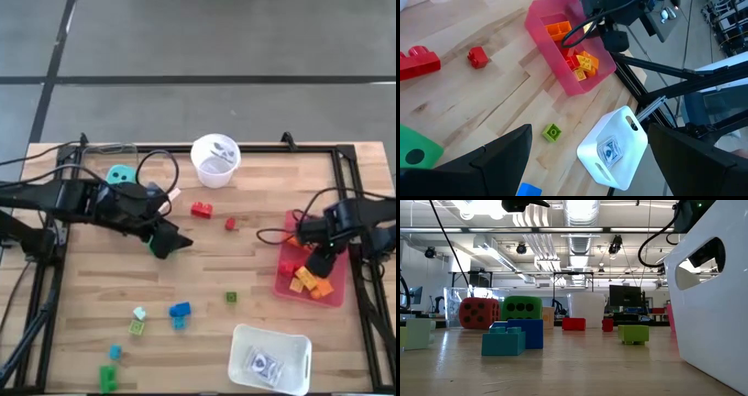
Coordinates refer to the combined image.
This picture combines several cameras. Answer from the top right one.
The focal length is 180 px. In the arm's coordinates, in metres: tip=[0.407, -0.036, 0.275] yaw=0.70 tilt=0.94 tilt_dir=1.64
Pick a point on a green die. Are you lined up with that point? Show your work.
Green die: pixel (413, 155)
Spot straight below the gripper: (483, 153)
Error right in the picture ≈ -0.093 m
Error up in the picture ≈ -0.009 m
Picture right, in the arm's axes = (cos(yaw), sin(yaw)) = (cos(0.70), sin(0.70)) = (0.765, 0.644)
Picture up, in the arm's axes = (-sin(yaw), cos(yaw)) = (-0.644, 0.765)
Move = error right × picture right + error up × picture up = -0.093 × (0.765, 0.644) + (-0.009) × (-0.644, 0.765) = (-0.065, -0.067) m
New position = tip + move = (0.407, -0.036) + (-0.065, -0.067) = (0.342, -0.103) m
Length of the move = √((-0.065)² + (-0.067)²) = 0.093 m
Lined up (within 0.02 m)? 0.093 ≥ 0.02, so no
